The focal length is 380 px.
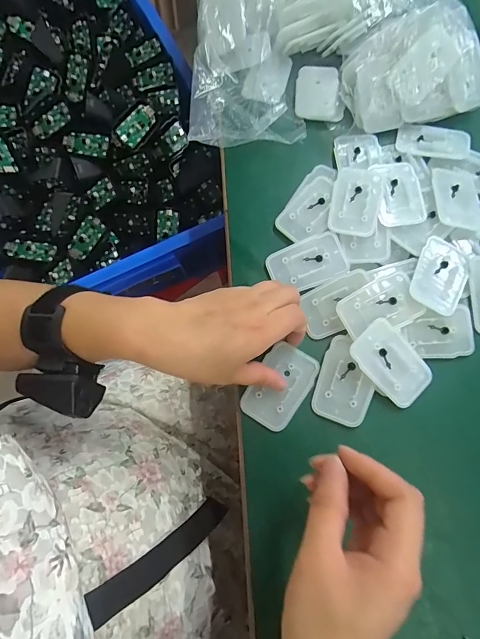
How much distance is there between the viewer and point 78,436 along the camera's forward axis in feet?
1.146

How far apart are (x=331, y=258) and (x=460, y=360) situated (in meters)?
0.138

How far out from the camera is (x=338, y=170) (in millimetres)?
367

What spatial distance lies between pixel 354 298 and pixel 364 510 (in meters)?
0.161

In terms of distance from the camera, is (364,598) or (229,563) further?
(229,563)

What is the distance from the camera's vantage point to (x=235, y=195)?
1.250ft

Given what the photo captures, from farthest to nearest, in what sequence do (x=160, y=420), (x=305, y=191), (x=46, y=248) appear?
(x=46, y=248) > (x=160, y=420) > (x=305, y=191)

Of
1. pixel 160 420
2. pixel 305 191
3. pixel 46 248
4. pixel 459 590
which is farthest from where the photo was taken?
pixel 46 248

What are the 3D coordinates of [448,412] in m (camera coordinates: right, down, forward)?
(0.169, 0.075, 0.309)

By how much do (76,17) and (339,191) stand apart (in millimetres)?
541

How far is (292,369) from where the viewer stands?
326mm

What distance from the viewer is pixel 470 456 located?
297 mm

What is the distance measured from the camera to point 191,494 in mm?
371

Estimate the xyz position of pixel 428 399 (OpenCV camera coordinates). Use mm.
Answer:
(154, 65, 311)

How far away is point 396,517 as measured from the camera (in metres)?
0.201

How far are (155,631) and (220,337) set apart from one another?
0.228 meters

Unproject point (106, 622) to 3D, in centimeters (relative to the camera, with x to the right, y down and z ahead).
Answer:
(-9.2, 21.0, 26.3)

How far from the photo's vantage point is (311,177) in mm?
371

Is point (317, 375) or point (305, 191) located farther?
point (305, 191)

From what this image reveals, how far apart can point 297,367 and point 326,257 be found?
0.335 ft

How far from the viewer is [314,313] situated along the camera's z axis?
0.337 meters

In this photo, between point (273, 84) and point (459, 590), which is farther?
point (273, 84)
